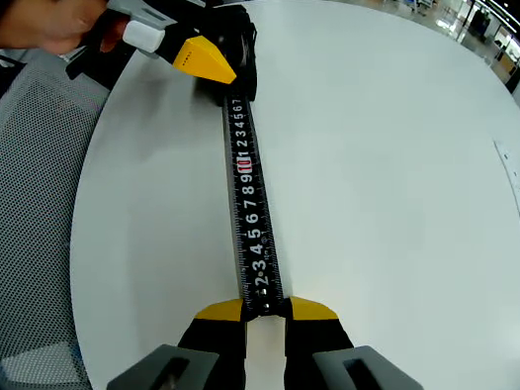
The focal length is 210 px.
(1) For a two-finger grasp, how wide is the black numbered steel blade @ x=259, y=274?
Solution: roughly 2.1cm
